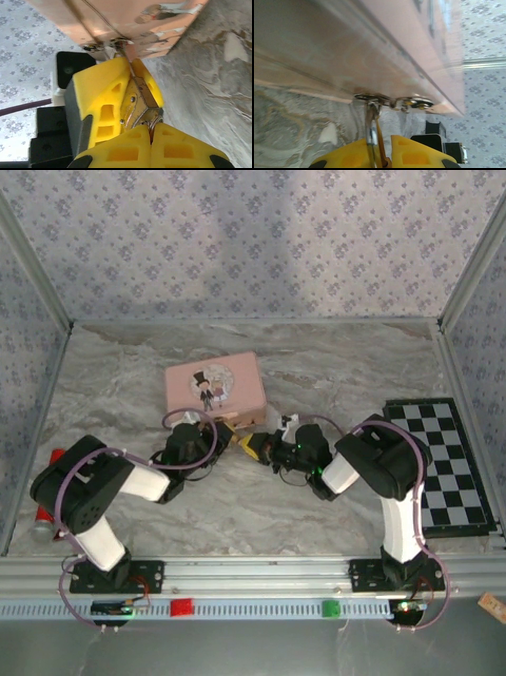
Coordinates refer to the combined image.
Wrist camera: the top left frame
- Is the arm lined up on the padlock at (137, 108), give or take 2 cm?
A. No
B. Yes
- B
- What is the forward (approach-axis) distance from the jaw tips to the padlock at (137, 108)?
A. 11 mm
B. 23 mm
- A
